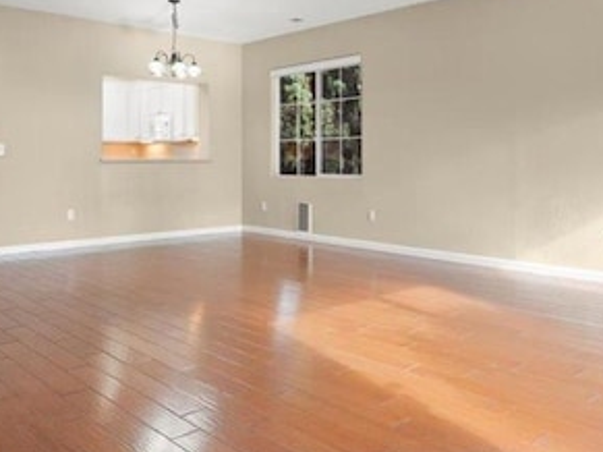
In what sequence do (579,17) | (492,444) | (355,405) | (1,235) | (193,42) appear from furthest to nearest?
1. (193,42)
2. (1,235)
3. (579,17)
4. (355,405)
5. (492,444)

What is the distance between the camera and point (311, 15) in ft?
22.6

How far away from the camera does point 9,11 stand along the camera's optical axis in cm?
690

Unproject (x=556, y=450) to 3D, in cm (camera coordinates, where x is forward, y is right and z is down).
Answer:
(221, 95, 83)

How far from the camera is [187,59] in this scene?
730 centimetres

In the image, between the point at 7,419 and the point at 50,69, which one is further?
the point at 50,69

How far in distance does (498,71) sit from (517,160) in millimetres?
896

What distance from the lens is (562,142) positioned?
16.4ft

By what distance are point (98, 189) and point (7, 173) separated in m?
1.02

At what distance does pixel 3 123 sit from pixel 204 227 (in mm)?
2799

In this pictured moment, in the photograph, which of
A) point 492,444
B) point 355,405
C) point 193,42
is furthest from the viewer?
point 193,42

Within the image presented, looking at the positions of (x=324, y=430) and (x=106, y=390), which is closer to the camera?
(x=324, y=430)

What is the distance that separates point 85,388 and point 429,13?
16.0ft

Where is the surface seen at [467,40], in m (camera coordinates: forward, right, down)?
(5.73, 1.69, -1.89)

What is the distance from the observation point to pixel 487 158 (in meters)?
5.64

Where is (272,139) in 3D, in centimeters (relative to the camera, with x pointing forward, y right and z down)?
(841, -37, -123)

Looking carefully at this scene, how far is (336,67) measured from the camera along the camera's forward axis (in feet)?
24.1

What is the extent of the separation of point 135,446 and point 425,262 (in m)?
4.21

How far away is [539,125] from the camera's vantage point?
17.0 feet

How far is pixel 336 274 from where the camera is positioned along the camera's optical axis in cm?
562

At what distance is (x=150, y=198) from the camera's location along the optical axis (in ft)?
26.9

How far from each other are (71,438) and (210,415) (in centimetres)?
51

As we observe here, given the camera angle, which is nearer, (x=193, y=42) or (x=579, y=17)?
(x=579, y=17)
